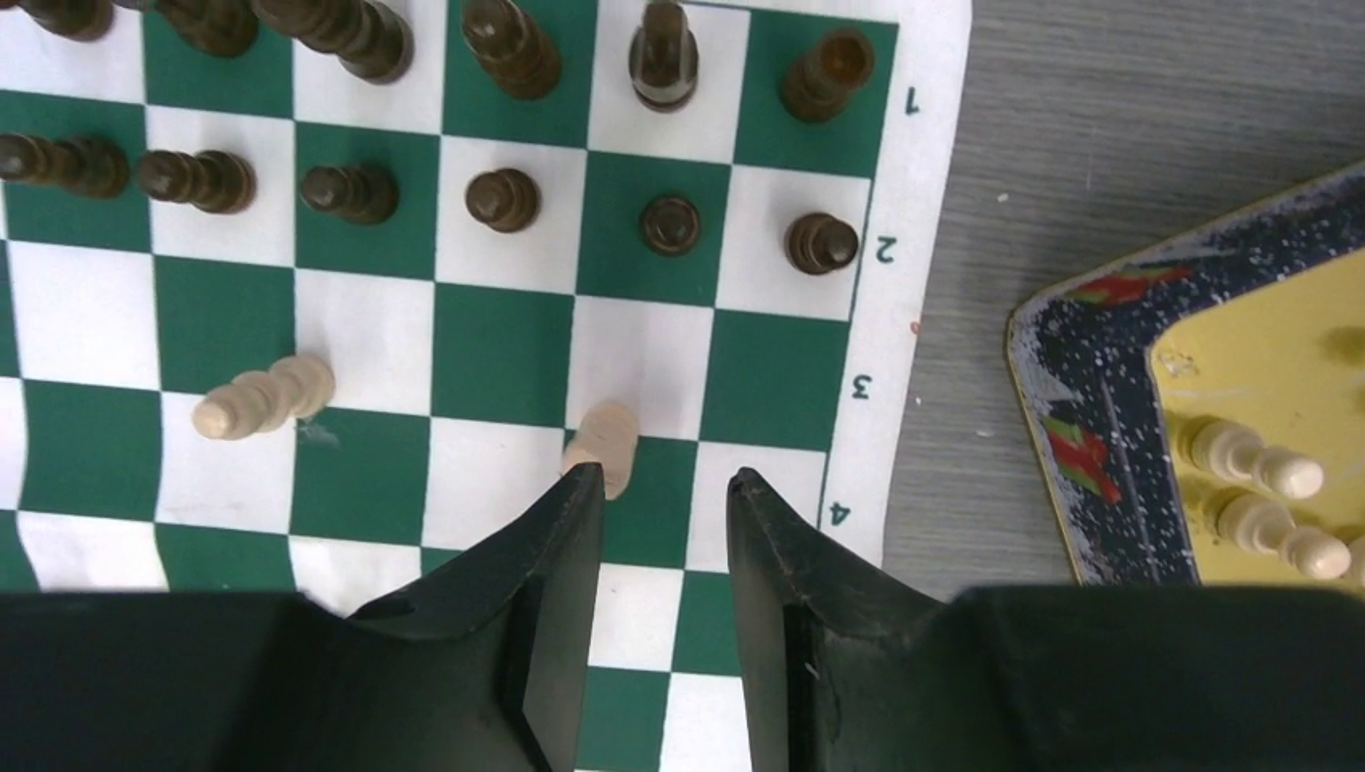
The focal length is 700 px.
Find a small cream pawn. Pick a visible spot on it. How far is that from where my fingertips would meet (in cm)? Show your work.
Where the fingertips would meet: at (659, 479), depth ~ 14.9 cm
Small cream pawn: at (604, 443), depth ~ 16.7 cm
Ahead = object depth - fingertip depth = 16.7 - 14.9 = 1.8 cm
Right of the fingertips ~ -1.4 cm
Down from the fingertips ~ -0.6 cm
Straight-line distance = sqrt(ahead**2 + right**2 + down**2) = sqrt(1.8**2 + (-1.4)**2 + (-0.6)**2) = 2.4 cm
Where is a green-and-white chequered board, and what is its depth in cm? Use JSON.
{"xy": [480, 330], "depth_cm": 18.5}
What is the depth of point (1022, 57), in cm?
17.3
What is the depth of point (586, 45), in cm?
17.0
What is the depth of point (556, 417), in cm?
19.1
